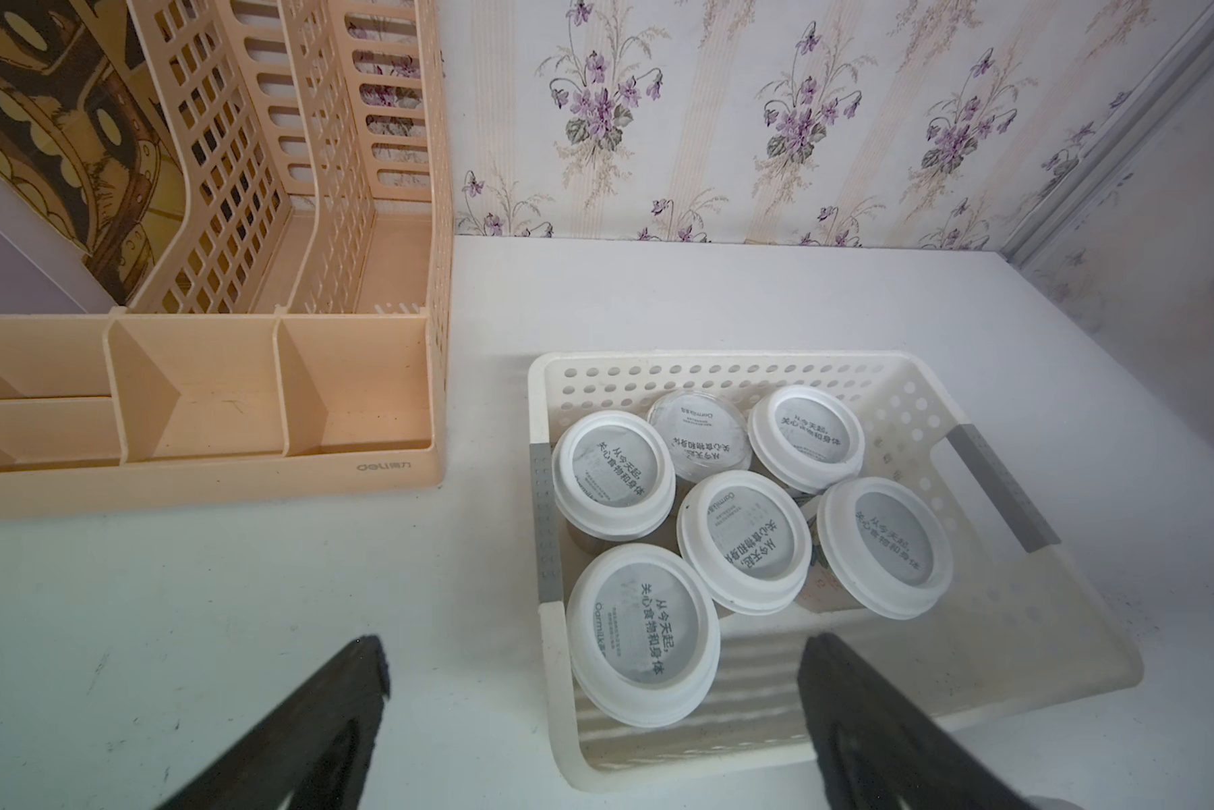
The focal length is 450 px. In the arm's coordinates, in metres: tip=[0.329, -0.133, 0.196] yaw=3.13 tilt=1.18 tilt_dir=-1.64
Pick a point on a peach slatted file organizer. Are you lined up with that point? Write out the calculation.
Peach slatted file organizer: pixel (237, 295)
Where the gripper would land if it went straight down: (555, 726)
Gap right in the image: about -0.266 m
Gap up in the image: about 0.273 m
Image right, in the arm's axes = (cos(yaw), sin(yaw)) = (cos(3.13), sin(3.13)) = (-1.000, 0.012)
Image up, in the arm's axes = (-sin(yaw), cos(yaw)) = (-0.012, -1.000)
Move = gap right * image right + gap up * image up = -0.266 * (-1.000, 0.012) + 0.273 * (-0.012, -1.000) = (0.263, -0.276) m
Goal = tip + move = (0.329, -0.133) + (0.263, -0.276) = (0.592, -0.409) m
Length of the move = sqrt(0.263^2 + (-0.276)^2) = 0.381 m
Lined up (within 0.02 m)? 0.381 >= 0.02, so no
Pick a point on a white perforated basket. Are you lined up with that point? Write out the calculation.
White perforated basket: pixel (727, 360)
Where the gripper would land if it went straight down: (555, 726)
Gap right in the image: about 0.109 m
Gap up in the image: about 0.203 m
Image right, in the arm's axes = (cos(yaw), sin(yaw)) = (cos(3.13), sin(3.13)) = (-1.000, 0.012)
Image up, in the arm's axes = (-sin(yaw), cos(yaw)) = (-0.012, -1.000)
Move = gap right * image right + gap up * image up = 0.109 * (-1.000, 0.012) + 0.203 * (-0.012, -1.000) = (-0.111, -0.202) m
Goal = tip + move = (0.329, -0.133) + (-0.111, -0.202) = (0.218, -0.335) m
Length of the move = sqrt((-0.111)^2 + (-0.202)^2) = 0.230 m
Lined up (within 0.02 m)? 0.230 >= 0.02, so no
